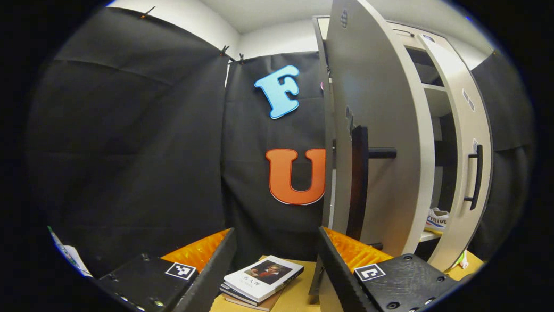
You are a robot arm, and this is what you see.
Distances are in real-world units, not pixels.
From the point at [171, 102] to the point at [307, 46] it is 53 in.
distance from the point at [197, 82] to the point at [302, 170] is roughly 28 in
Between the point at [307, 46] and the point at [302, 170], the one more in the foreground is the point at [302, 170].
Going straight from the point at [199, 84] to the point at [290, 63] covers 22 in.
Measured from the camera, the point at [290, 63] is 35 in away.
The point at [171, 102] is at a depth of 23 in.
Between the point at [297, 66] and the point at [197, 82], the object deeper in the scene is the point at [297, 66].
